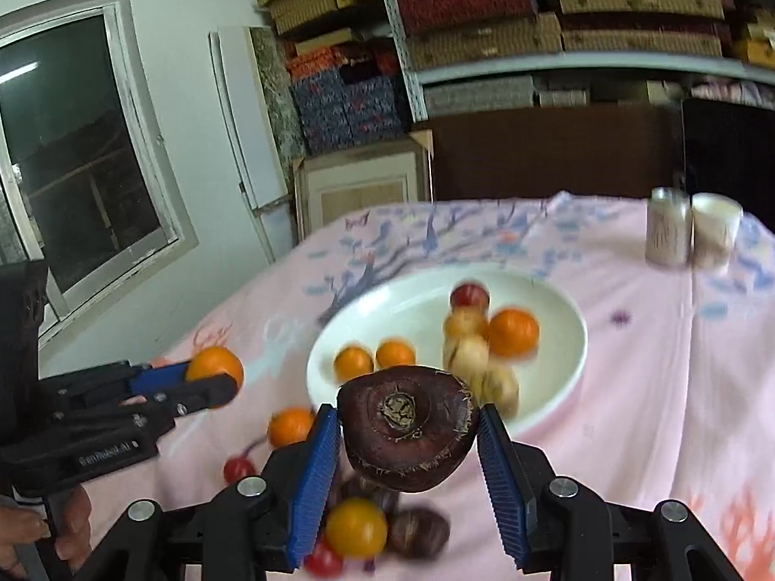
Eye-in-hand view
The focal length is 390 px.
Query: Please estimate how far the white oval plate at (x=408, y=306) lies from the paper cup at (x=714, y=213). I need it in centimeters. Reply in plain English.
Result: The white oval plate at (x=408, y=306) and the paper cup at (x=714, y=213) are 39.4 centimeters apart.
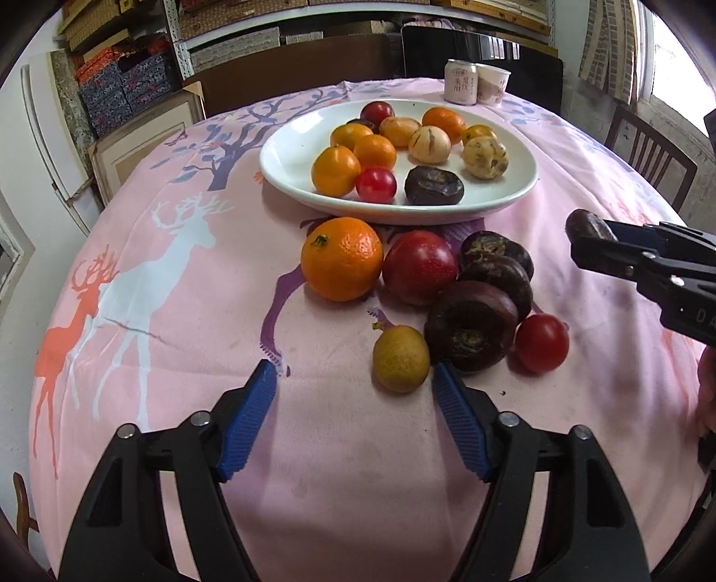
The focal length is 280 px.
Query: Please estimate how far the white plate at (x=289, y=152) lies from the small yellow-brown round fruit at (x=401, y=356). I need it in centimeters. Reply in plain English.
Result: The white plate at (x=289, y=152) and the small yellow-brown round fruit at (x=401, y=356) are 23.0 centimeters apart.
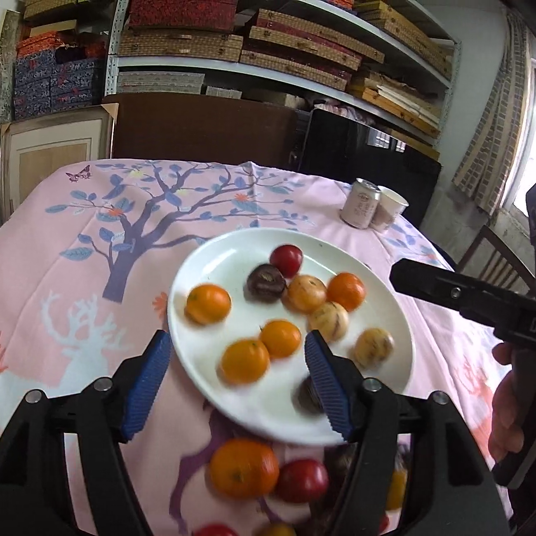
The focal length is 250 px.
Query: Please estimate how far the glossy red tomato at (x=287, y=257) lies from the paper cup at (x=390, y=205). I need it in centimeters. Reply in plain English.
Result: The glossy red tomato at (x=287, y=257) and the paper cup at (x=390, y=205) are 32.3 centimeters apart.
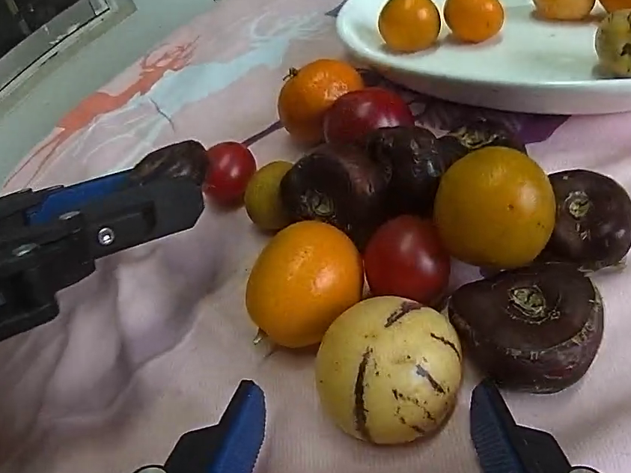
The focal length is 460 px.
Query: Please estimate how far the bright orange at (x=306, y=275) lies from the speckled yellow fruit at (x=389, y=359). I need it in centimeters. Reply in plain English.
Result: The bright orange at (x=306, y=275) and the speckled yellow fruit at (x=389, y=359) are 3.9 centimeters apart.
